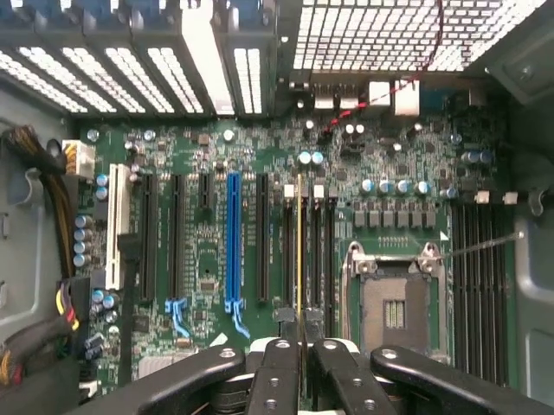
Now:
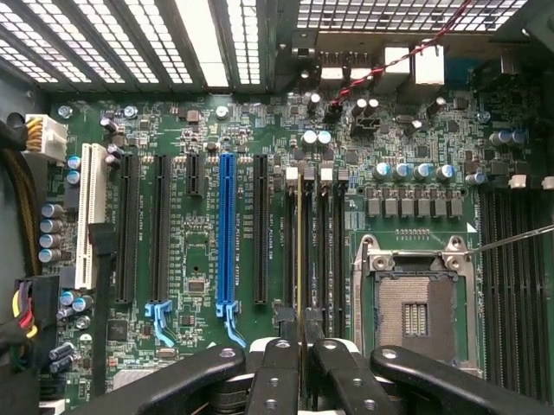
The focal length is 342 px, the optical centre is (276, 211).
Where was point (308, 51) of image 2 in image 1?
[303, 85]
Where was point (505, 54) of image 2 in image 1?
[473, 89]
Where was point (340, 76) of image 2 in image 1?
[331, 106]
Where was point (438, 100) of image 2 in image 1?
[416, 126]
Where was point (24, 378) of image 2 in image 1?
[66, 363]
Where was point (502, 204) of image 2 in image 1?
[470, 215]
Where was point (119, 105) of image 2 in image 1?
[139, 129]
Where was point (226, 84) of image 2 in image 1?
[232, 112]
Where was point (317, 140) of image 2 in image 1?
[311, 161]
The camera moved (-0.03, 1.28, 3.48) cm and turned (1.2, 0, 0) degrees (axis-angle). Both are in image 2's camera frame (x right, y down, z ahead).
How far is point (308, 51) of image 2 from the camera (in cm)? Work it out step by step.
Match in image 1: (303, 85)
Lens distortion: small
Corrected for the turn = (303, 85) rotated by (-1.2, 0, 0) degrees = (303, 93)
Parallax in y = 93 - 51 = 42 px
Pixels from centre = 93 - 211 = -118 px
Depth = (focal length · move down - pixels from centre · move ahead) / parallax = (342 · 1.28 - (-118) · 3.48) / 42 = (437.76 - (-410.64)) / 42 = 848.4 / 42 = 20.2 cm
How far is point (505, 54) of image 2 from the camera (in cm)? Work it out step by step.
Match in image 1: (473, 89)
Lens distortion: small
Corrected for the turn = (473, 89) rotated by (-1.2, 0, 0) degrees = (472, 97)
Parallax in y = 97 - 54 = 43 px
Pixels from centre = 97 - 211 = -114 px
Depth = (focal length · move down - pixels from centre · move ahead) / parallax = (342 · 1.28 - (-114) · 3.48) / 43 = (437.76 - (-396.72)) / 43 = 834.48 / 43 = 19.4 cm
